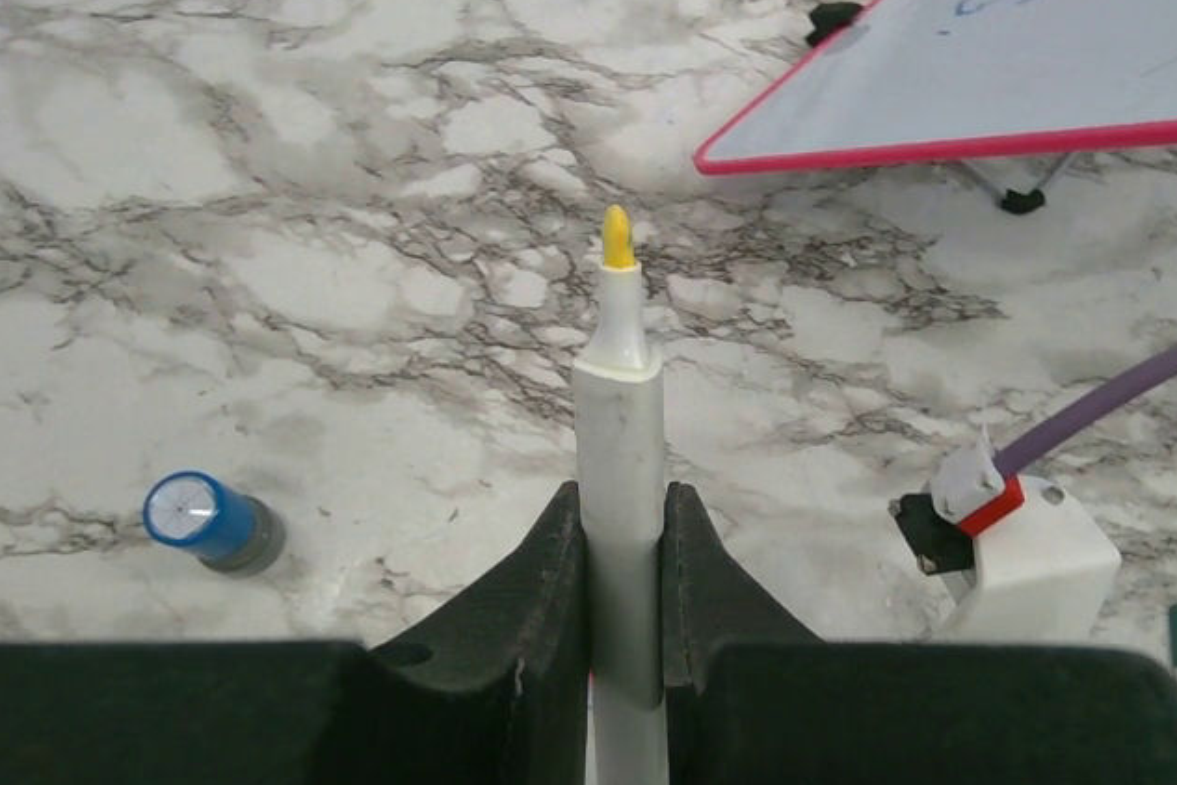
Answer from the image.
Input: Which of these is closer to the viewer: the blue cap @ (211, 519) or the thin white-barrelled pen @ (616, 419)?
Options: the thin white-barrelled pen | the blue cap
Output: the thin white-barrelled pen
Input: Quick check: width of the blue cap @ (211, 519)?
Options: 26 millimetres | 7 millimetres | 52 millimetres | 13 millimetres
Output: 26 millimetres
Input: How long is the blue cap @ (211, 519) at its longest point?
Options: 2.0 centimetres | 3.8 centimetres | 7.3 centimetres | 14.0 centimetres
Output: 3.8 centimetres
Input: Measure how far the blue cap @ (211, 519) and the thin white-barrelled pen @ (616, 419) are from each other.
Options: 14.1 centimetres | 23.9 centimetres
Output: 23.9 centimetres
